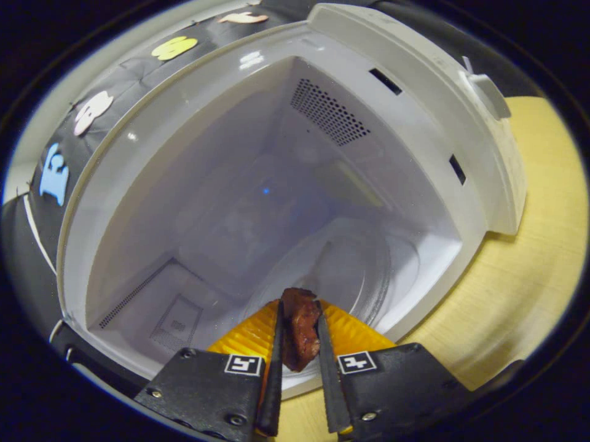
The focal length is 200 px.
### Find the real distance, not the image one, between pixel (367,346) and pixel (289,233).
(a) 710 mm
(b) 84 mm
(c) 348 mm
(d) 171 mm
(c) 348 mm

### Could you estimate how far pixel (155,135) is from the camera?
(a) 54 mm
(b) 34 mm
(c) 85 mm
(c) 85 mm

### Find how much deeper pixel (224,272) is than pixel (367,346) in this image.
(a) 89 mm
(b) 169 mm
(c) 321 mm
(c) 321 mm

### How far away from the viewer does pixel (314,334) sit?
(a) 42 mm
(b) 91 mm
(b) 91 mm

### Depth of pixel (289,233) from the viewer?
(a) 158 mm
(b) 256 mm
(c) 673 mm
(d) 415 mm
(d) 415 mm

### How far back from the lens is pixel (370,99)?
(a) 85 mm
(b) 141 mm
(a) 85 mm

